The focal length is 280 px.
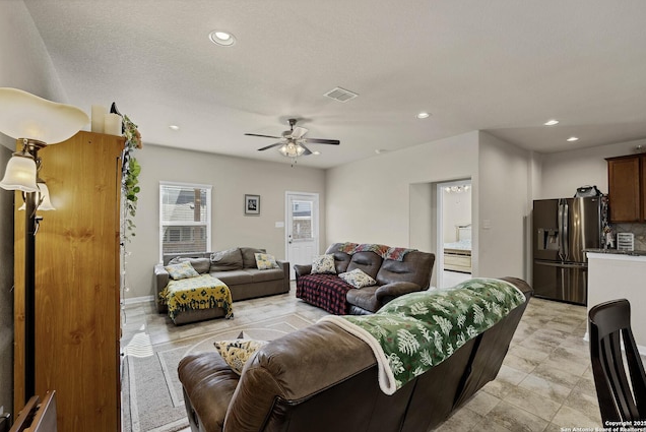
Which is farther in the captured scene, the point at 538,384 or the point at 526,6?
the point at 538,384

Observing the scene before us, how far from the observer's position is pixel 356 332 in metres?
0.96

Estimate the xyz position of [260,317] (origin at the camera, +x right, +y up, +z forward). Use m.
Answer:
(-0.89, -1.45, 4.05)

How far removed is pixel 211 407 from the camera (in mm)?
1185

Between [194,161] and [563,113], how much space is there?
583cm

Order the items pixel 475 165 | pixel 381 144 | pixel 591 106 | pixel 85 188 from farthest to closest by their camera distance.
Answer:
pixel 381 144 → pixel 475 165 → pixel 591 106 → pixel 85 188

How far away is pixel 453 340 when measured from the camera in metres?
1.24

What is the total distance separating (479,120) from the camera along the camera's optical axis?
384 centimetres

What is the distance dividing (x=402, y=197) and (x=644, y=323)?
3369mm

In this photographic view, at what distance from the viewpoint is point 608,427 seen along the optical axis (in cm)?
92

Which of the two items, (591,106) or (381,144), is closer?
(591,106)

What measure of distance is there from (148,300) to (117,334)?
3.83 m

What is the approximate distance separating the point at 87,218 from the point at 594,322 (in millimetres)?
2394

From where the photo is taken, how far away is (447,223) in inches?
335

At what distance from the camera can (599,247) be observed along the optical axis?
15.1 ft

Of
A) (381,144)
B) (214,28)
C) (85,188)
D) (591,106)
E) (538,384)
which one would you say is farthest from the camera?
(381,144)

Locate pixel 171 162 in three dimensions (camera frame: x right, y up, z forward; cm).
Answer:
(-280, 99, 526)

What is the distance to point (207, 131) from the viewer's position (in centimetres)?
427

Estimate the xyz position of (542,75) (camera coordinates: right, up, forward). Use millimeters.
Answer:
(2051, 1307, 2654)

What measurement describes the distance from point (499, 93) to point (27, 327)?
4.21 meters

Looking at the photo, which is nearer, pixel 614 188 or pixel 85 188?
pixel 85 188

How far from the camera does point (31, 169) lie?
4.10 ft

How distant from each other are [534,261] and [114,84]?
22.3 ft
